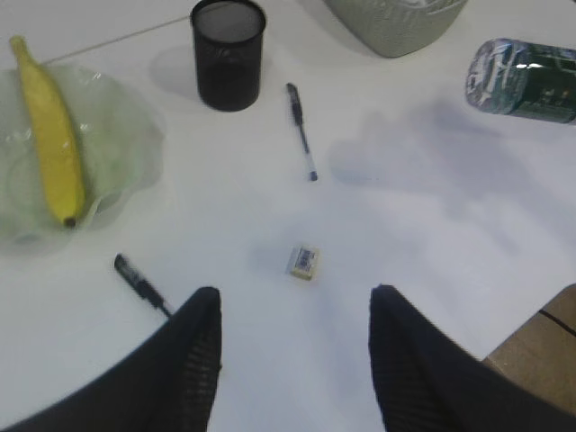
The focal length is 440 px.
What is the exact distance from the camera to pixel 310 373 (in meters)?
0.41

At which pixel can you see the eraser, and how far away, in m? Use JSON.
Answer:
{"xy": [303, 261], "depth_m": 0.451}

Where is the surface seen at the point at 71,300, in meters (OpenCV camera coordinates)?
(-0.206, 0.094, 0.423)

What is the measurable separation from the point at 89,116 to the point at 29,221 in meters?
0.13

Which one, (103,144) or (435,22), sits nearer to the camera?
(103,144)

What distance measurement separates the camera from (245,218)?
0.48 m

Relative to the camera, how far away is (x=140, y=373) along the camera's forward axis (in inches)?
3.06

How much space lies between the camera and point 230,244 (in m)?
0.47

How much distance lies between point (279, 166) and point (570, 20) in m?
0.56

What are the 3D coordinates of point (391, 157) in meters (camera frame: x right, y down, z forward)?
(0.126, -0.054, 0.545)

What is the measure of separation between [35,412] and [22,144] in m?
0.28

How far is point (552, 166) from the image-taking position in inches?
22.08

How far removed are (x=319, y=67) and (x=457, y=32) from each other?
0.23 metres

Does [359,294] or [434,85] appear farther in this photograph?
[434,85]

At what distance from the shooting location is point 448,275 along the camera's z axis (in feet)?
1.54

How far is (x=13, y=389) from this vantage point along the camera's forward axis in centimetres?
38.1

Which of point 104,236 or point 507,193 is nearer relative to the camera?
point 104,236

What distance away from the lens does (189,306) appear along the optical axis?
105 millimetres
